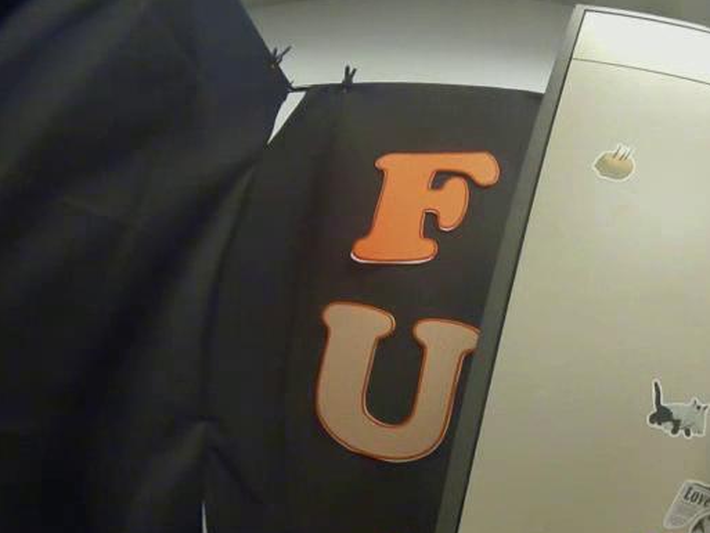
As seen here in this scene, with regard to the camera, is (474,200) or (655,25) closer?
(655,25)

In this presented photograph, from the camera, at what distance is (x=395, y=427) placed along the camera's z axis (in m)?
0.777

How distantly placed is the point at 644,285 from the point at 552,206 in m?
0.113

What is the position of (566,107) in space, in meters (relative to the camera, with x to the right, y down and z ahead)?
(0.198, -0.198, 0.398)

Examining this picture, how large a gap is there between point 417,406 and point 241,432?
0.373 metres

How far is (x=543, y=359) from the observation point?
309 mm

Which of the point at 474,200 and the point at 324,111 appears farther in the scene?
the point at 324,111

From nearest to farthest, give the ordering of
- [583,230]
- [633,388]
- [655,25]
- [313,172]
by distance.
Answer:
[633,388], [583,230], [655,25], [313,172]

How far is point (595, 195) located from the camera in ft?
1.133

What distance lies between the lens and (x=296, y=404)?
87.0 cm

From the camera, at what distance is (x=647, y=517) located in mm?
225

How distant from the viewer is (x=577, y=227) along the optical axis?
1.115 ft

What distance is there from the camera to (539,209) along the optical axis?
361 millimetres

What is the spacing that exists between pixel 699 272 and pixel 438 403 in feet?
1.880

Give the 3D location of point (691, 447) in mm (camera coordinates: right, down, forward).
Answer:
(243, 151, 230)

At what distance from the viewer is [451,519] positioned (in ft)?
0.962

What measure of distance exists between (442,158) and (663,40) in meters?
0.568

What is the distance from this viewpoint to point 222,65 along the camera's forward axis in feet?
2.700

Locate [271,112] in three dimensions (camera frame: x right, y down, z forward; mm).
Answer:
(-241, -438, 1063)

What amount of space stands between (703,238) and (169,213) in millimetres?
792

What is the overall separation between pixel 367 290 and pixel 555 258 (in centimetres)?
56.6

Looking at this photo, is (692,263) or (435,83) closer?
(692,263)

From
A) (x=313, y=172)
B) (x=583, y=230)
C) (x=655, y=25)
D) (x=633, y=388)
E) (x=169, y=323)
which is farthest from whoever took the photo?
(x=313, y=172)
